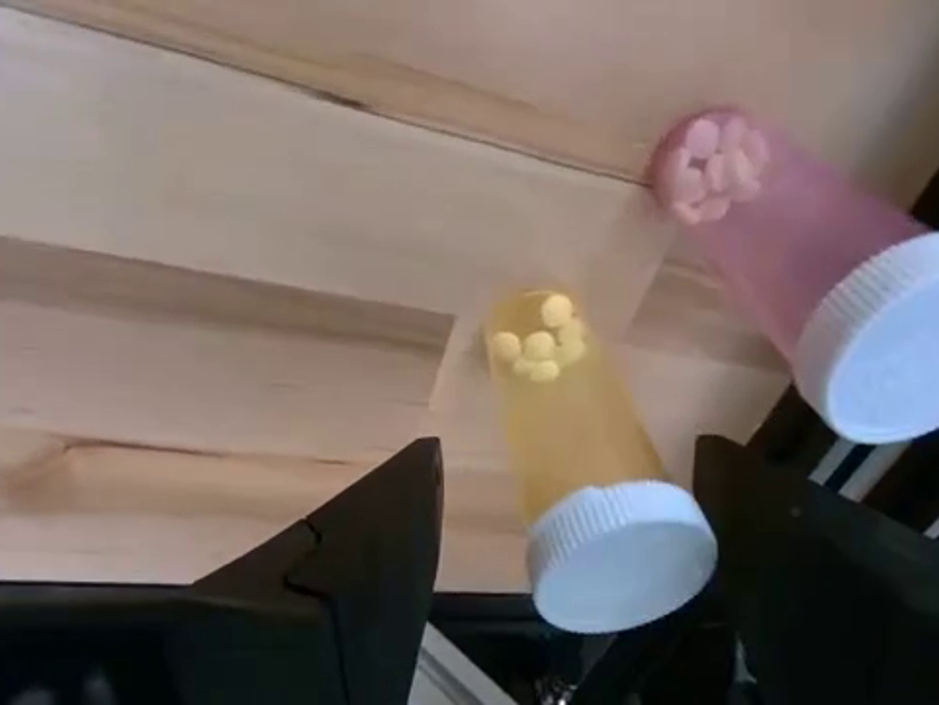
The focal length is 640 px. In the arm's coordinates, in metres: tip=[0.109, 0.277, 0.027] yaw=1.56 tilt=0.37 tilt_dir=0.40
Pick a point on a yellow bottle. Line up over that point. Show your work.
Yellow bottle: at (576, 441)
Where the gripper would land: (581, 460)
Offset right in the image: about -0.003 m
Offset up in the image: about 0.015 m
Image right, in the arm's axes = (cos(yaw), sin(yaw)) = (cos(1.56), sin(1.56)) = (0.011, 1.000)
Image up, in the arm's axes = (-sin(yaw), cos(yaw)) = (-1.000, 0.011)
Move = offset right * image right + offset up * image up = -0.003 * (0.011, 1.000) + 0.015 * (-1.000, 0.011) = (-0.015, -0.003) m
New position = tip + move = (0.109, 0.277) + (-0.015, -0.003) = (0.094, 0.274) m
Distance to move = sqrt((-0.015)^2 + (-0.003)^2) = 0.015 m
Lined up already (within 0.02 m)? 0.015 < 0.02, so yes
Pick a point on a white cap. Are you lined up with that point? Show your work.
White cap: at (623, 555)
Where the gripper would land: (581, 460)
Offset right in the image: about -0.001 m
Offset up in the image: about 0.014 m (as if seen from straight overhead; perspective puts the point's pixel below the landing spot)
Image right, in the arm's axes = (cos(yaw), sin(yaw)) = (cos(1.56), sin(1.56)) = (0.011, 1.000)
Image up, in the arm's axes = (-sin(yaw), cos(yaw)) = (-1.000, 0.011)
Move = offset right * image right + offset up * image up = -0.001 * (0.011, 1.000) + 0.014 * (-1.000, 0.011) = (-0.014, -0.001) m
New position = tip + move = (0.109, 0.277) + (-0.014, -0.001) = (0.095, 0.276) m
Distance to move = sqrt((-0.014)^2 + (-0.001)^2) = 0.014 m
Lined up (within 0.02 m)? 0.014 < 0.02, so yes
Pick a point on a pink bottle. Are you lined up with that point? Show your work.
Pink bottle: at (820, 257)
Where the gripper would land: (581, 460)
Offset right in the image: about 0.027 m
Offset up in the image: about 0.043 m
Image right, in the arm's axes = (cos(yaw), sin(yaw)) = (cos(1.56), sin(1.56)) = (0.011, 1.000)
Image up, in the arm's axes = (-sin(yaw), cos(yaw)) = (-1.000, 0.011)
Move = offset right * image right + offset up * image up = 0.027 * (0.011, 1.000) + 0.043 * (-1.000, 0.011) = (-0.043, 0.027) m
New position = tip + move = (0.109, 0.277) + (-0.043, 0.027) = (0.066, 0.304) m
Distance to move = sqrt((-0.043)^2 + 0.027^2) = 0.051 m
Lined up (within 0.02 m)? 0.051 >= 0.02, so no
